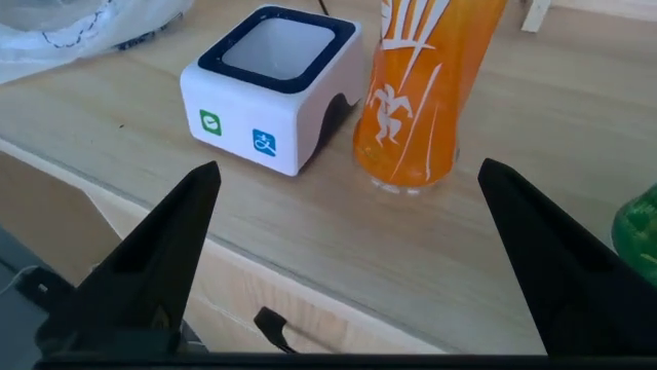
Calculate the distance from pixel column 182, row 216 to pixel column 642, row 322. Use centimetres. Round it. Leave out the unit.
11
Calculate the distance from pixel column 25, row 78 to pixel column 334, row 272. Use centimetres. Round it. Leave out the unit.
36
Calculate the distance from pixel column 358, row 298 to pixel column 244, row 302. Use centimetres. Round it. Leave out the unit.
13
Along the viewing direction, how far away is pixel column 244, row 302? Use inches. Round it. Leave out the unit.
11
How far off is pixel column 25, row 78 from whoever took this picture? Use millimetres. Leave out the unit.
325
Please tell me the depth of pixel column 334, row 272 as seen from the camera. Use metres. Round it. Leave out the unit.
0.19
